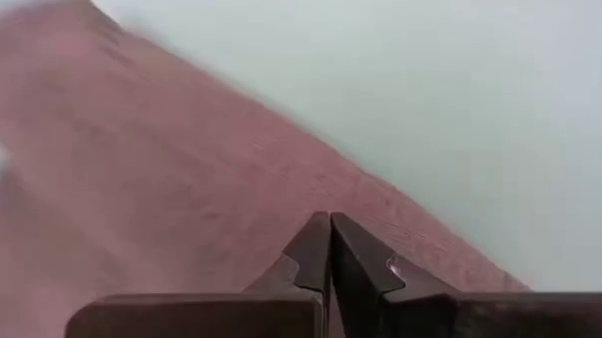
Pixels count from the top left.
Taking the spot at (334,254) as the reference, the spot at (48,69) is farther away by 10.9 cm.
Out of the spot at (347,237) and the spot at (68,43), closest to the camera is the spot at (347,237).
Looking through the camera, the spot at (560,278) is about 13.5 cm away.
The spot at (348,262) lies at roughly 7.9 cm from the camera.
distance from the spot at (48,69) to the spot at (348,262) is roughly 22.4 cm
